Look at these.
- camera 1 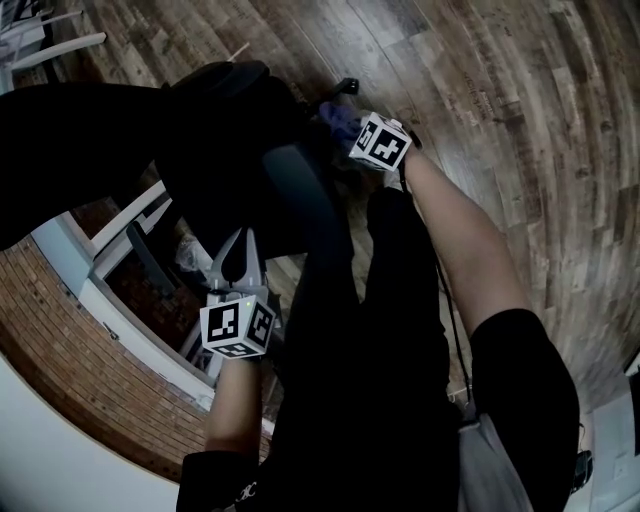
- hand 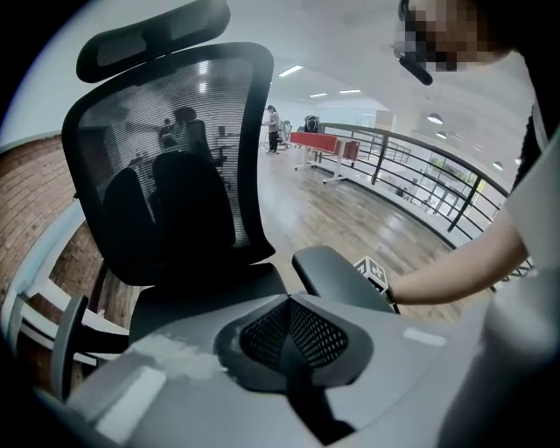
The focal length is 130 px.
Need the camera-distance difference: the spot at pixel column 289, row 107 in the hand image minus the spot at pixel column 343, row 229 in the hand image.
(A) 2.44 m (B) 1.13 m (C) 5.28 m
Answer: A
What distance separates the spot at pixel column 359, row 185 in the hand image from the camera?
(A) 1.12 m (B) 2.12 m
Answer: B
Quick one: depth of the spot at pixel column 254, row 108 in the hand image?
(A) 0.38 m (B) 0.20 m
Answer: B
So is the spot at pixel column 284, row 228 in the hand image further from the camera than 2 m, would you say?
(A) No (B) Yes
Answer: A
